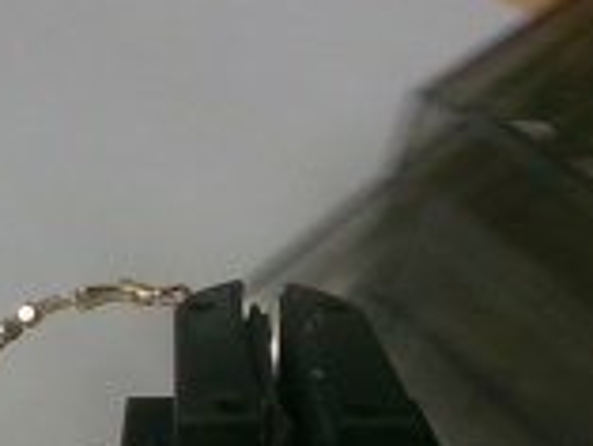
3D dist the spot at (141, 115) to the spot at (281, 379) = 22cm
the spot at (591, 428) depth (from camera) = 20cm
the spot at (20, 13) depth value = 34cm
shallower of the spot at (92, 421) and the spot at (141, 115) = The spot at (92, 421)
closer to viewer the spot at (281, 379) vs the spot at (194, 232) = The spot at (281, 379)
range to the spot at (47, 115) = 30cm
